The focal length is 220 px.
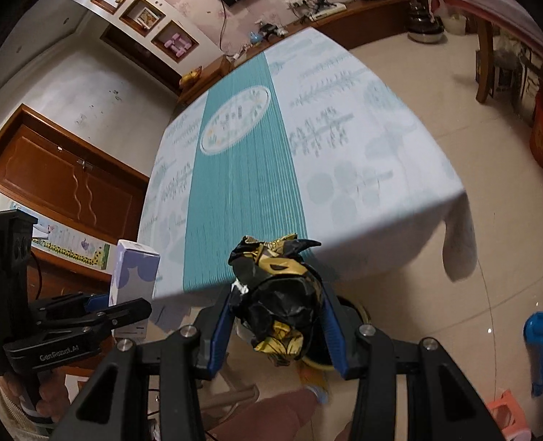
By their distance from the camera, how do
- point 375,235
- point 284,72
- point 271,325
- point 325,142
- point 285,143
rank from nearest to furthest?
point 271,325 → point 375,235 → point 325,142 → point 285,143 → point 284,72

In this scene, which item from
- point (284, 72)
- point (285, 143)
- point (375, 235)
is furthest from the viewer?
point (284, 72)

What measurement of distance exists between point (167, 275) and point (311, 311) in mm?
361

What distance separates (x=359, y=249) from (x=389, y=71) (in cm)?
151.5

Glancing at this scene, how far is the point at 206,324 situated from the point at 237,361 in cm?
109.5

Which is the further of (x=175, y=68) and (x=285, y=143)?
(x=175, y=68)

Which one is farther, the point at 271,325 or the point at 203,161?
the point at 203,161

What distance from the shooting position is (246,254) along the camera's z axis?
0.394ft

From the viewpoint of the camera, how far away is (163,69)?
257.8cm

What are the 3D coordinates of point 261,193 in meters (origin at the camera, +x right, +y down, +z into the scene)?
(-0.015, -0.038, 0.312)

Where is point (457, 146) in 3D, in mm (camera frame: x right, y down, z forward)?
(858, -356, 713)

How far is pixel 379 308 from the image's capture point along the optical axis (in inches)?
27.59

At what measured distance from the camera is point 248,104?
1.447 ft

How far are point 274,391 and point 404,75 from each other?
6.308ft

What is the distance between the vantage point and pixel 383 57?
3.785 ft

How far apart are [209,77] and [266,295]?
1834mm

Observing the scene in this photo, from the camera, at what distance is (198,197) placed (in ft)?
1.326

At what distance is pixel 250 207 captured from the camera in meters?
0.313

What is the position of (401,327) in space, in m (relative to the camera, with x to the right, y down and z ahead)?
(0.466, 0.377, 0.626)

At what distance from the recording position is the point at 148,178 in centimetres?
224.5

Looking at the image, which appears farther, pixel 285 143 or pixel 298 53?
pixel 298 53

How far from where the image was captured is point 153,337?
4.538 ft

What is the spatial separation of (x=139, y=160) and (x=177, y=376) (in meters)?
2.824
